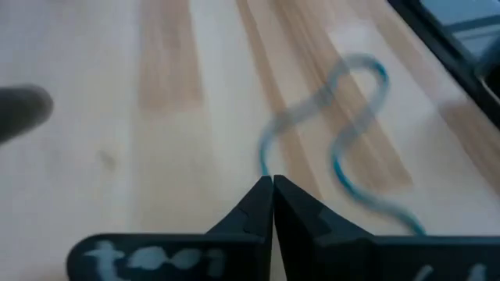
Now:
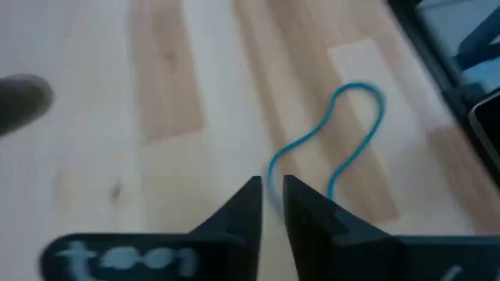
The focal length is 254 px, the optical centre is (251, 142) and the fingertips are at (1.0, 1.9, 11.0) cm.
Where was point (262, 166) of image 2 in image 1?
[259, 130]
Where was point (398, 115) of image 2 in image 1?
[403, 89]
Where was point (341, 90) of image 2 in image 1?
[341, 66]
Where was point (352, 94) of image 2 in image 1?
[354, 69]
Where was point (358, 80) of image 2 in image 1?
[359, 55]
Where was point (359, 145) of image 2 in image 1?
[364, 115]
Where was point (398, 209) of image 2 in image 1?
[411, 177]
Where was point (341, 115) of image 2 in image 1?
[344, 89]
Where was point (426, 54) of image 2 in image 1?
[427, 37]
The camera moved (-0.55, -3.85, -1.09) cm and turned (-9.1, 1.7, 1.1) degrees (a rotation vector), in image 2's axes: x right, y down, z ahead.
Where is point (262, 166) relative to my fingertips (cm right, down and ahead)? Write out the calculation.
Same point in image 1: (259, 130)
Lens distortion: small
With the camera's turn undone = (259, 130) rotated by (9.1, -1.7, -1.1) degrees = (251, 89)
Disparity in y = 89 - 166 = -77 px
Pixels from centre = 89 - 142 = -53 px
Depth = (focal length · move down - pixels from centre · move ahead) / disparity = (254 · (-3.85) - (-53) · (-1.09)) / (-77) = (-977.9 - 57.77) / (-77) = -1035.67 / (-77) = 13.5 cm
Right of the camera = (x - centre x) · depth / focal length = (262 - 251) · 13.5 / 254 = 0.6 cm
Down from the camera = (y - centre y) · depth / focal length = (166 - 142) · 13.5 / 254 = 1.3 cm
Offset = (right, down, depth) - fingertips = (0.6, 1.3, 13.5) - (1.0, 1.9, 11.0) = (-0.4, -0.6, 2.5) cm
Would closing now pinch that exact spot? no
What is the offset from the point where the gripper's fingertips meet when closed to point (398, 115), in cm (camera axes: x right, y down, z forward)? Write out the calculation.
Same point in image 1: (403, 89)
Lens distortion: small
With the camera's turn undone = (403, 89) rotated by (9.1, -1.7, -1.1) degrees = (398, 43)
Disparity in y = 43 - 115 = -72 px
Pixels from centre = 43 - 142 = -99 px
Depth = (focal length · move down - pixels from centre · move ahead) / disparity = (254 · (-3.85) - (-99) · (-1.09)) / (-72) = (-977.9 - 107.91) / (-72) = -1085.81 / (-72) = 15.1 cm
Right of the camera = (x - centre x) · depth / focal length = (398 - 251) · 15.1 / 254 = 8.7 cm
Down from the camera = (y - centre y) · depth / focal length = (115 - 142) · 15.1 / 254 = -1.6 cm
Offset = (right, down, depth) - fingertips = (8.7, -1.6, 15.1) - (1.0, 1.9, 11.0) = (7.7, -3.5, 4.1) cm
Would closing now pinch that exact spot? no
